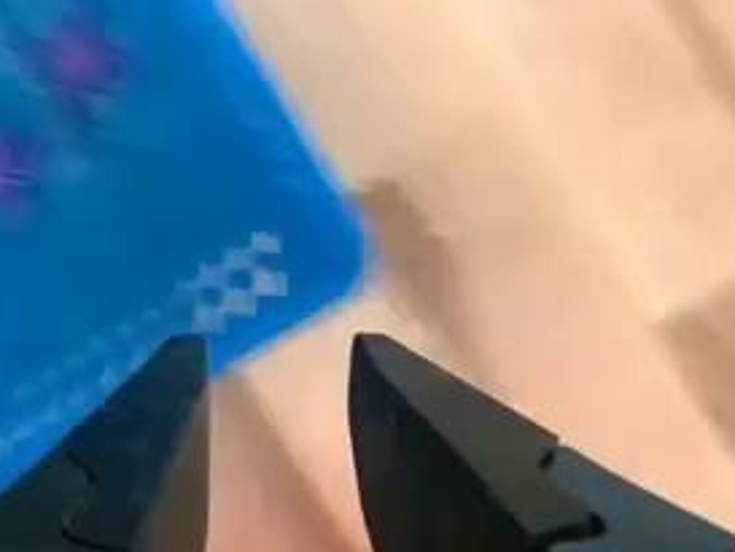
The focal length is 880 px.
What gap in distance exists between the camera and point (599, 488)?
0.238 ft

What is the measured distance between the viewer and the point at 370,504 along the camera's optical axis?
99 millimetres

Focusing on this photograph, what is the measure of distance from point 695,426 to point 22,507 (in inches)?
7.57

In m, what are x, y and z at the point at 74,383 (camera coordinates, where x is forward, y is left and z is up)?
(0.186, 0.065, -0.024)

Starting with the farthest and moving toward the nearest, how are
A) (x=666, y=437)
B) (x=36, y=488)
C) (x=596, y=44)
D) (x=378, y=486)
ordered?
1. (x=666, y=437)
2. (x=596, y=44)
3. (x=378, y=486)
4. (x=36, y=488)

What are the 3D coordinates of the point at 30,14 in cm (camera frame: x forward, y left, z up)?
(19.2, 7.9, 6.1)

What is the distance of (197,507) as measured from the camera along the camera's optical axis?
0.086 meters

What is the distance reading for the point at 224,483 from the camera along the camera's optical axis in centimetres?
22.1

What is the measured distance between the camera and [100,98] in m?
0.197

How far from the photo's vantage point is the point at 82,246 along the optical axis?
0.204m

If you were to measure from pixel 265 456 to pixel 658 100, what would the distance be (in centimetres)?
12.4

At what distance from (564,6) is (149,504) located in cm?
16.9

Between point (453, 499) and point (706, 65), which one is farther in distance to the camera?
point (706, 65)

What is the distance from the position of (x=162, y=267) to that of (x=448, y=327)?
7.0 centimetres

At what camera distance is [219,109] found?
0.199 metres

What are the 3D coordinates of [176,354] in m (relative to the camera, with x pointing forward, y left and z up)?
(0.096, 0.022, -0.009)

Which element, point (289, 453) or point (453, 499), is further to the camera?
point (289, 453)

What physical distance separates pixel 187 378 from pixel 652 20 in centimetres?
15.5

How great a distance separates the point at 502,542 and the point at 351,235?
0.087m

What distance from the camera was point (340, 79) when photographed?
20.2 centimetres

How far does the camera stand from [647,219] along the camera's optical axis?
0.213m

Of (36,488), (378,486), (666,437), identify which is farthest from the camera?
(666,437)

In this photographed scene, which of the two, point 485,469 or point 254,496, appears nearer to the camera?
point 485,469
